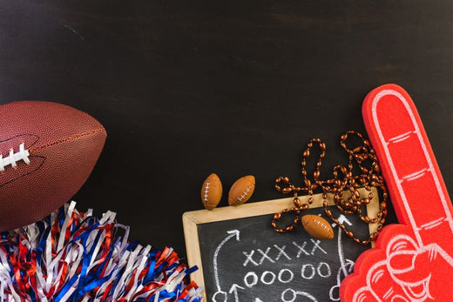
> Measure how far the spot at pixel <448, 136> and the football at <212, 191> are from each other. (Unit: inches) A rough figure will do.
15
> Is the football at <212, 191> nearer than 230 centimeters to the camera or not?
yes
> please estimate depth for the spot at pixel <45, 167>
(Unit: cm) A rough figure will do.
81
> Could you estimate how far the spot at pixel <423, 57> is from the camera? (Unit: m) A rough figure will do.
1.02
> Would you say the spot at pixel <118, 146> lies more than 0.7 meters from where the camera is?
yes
